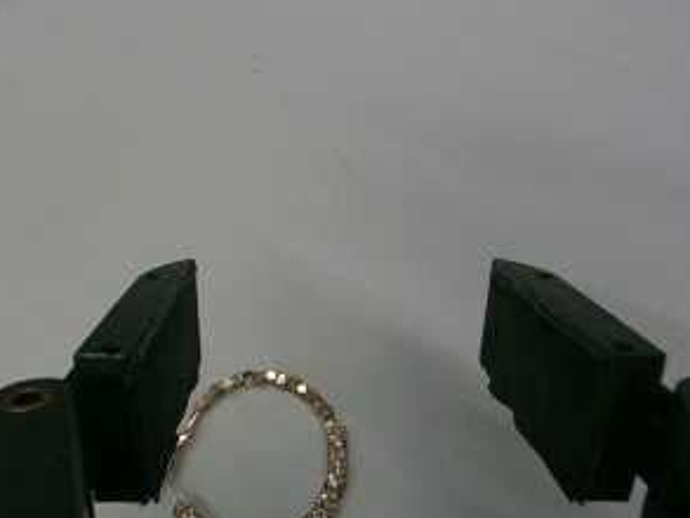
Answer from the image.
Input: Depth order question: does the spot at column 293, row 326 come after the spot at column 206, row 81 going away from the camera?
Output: No.
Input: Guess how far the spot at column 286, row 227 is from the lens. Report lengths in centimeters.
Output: ~15.7 cm.
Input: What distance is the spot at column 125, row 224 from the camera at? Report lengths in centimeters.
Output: ~16.2 cm.
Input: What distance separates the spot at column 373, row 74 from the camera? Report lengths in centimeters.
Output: ~18.6 cm.
